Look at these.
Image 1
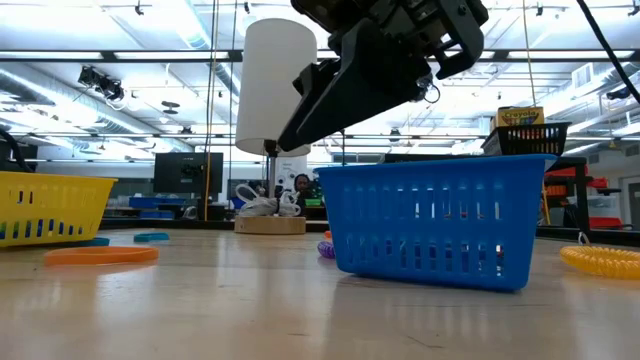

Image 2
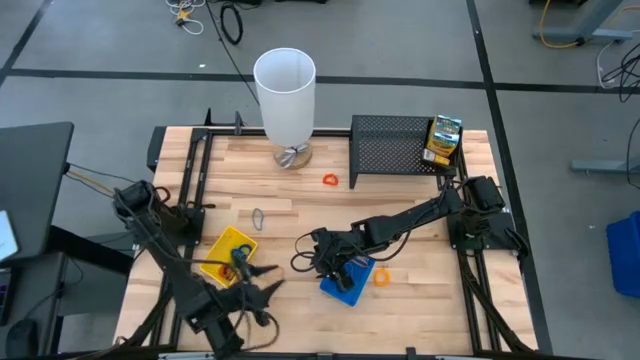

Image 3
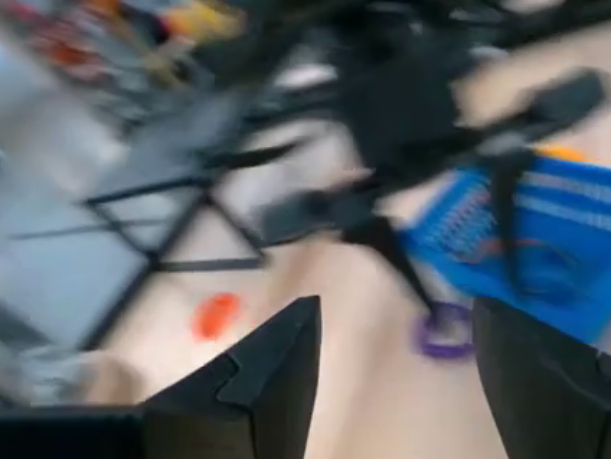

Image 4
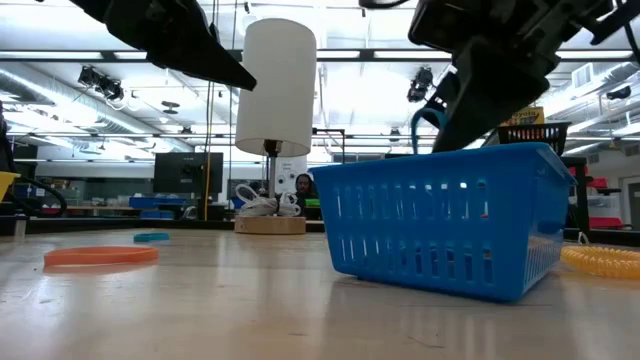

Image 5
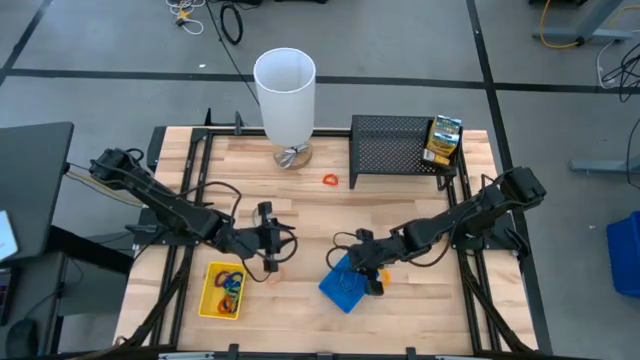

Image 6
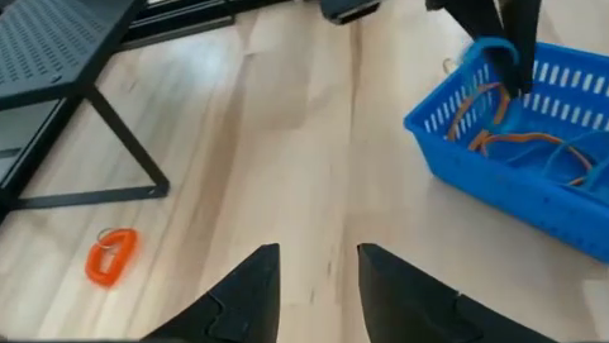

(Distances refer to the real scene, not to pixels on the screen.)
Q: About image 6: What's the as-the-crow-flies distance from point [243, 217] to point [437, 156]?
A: roughly 16.0 cm
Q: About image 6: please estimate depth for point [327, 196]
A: roughly 33.3 cm
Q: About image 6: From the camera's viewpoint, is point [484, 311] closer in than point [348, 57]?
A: yes
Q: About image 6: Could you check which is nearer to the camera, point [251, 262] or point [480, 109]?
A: point [251, 262]
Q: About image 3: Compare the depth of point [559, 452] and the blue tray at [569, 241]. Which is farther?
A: the blue tray at [569, 241]
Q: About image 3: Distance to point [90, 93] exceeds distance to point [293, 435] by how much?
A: roughly 313.8 cm
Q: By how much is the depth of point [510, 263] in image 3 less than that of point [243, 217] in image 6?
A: 11.9 cm
